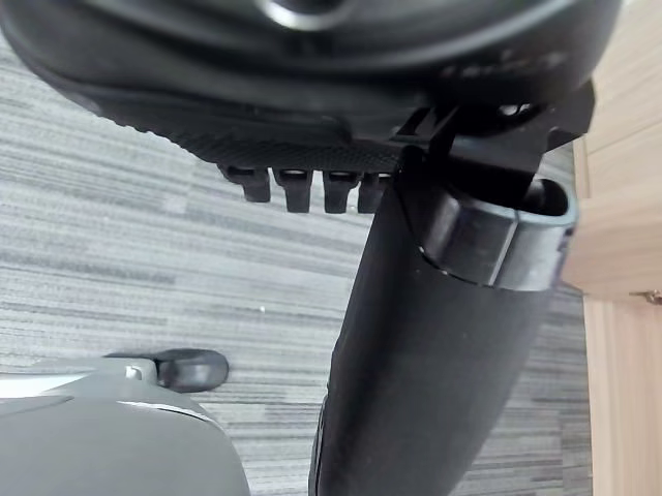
The range from the camera to the point at column 187, row 189 is 0.56 m.
The point at column 621, row 289 appears at a camera distance of 0.76 m.
The depth of the point at column 40, row 258 is 0.48 m.
The direct distance between the point at column 175, row 369 and the point at column 187, row 189 works out to 0.31 m.
The z-distance from the camera to the point at column 601, row 249 is 0.64 m.
